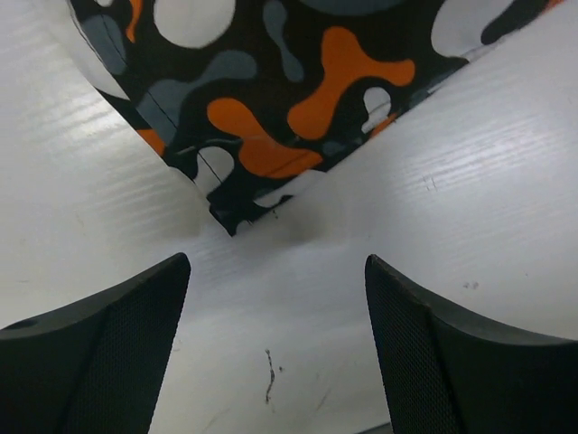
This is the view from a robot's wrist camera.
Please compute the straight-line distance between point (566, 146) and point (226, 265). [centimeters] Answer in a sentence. The real-world distance between point (566, 146) and point (226, 265) is approximately 17.4 cm.
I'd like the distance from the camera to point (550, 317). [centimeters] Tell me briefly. The depth at point (550, 317) is 20.8 cm.
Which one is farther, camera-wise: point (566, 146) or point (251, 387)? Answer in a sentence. Ranking point (566, 146) and point (251, 387) by depth, the farther comes out as point (251, 387).
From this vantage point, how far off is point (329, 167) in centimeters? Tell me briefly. The distance from the camera to point (329, 167) is 15.9 cm.
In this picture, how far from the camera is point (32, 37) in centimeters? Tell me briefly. The range from the camera to point (32, 37) is 13.1 cm.
